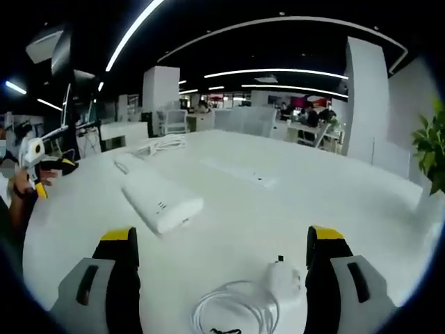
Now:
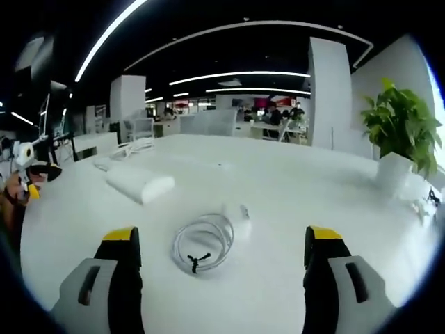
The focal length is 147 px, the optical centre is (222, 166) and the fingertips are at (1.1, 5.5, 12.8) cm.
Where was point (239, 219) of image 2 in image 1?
[289, 293]
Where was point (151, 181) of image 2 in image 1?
[172, 205]
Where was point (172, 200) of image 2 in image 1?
[197, 230]
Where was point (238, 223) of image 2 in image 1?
[286, 298]
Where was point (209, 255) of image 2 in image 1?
[238, 331]
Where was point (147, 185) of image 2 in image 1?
[167, 209]
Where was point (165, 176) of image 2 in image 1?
[191, 196]
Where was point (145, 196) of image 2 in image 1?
[163, 223]
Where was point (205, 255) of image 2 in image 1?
[233, 330]
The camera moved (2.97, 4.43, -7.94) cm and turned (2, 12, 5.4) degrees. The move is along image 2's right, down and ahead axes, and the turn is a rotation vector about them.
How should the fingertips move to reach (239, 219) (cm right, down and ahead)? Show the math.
Same point in image 1: (289, 293)
Lens distortion: too large to triangulate
Depth: about 18.7 cm
Right of the camera: about 2.3 cm
Down from the camera: about 7.1 cm
Offset = (right, down, depth) - fingertips = (2.3, 7.1, 18.7) - (1.1, 5.5, 12.8) = (1.2, 1.6, 5.9) cm
Between the fingers? no
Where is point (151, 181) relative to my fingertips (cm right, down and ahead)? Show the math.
Same point in image 1: (172, 205)
Lens distortion: small
Corrected for the turn = (172, 205) rotated by (-2, -12, -5.4) degrees = (138, 221)
Disparity in y = 221 - 181 = 40 px
Pixels from centre = 221 - 166 = 55 px
Depth = (focal length * move down - pixels from centre * move ahead) / disparity = (147 * 4.43 - 55 * (-7.94)) / 40 = (651.21 - (-436.7)) / 40 = 1087.91 / 40 = 27.2 cm
Right of the camera: about -14.4 cm
Down from the camera: about 3.1 cm
Offset = (right, down, depth) - fingertips = (-14.4, 3.1, 27.2) - (1.1, 5.5, 12.8) = (-15.5, -2.4, 14.4) cm
Between the fingers? no
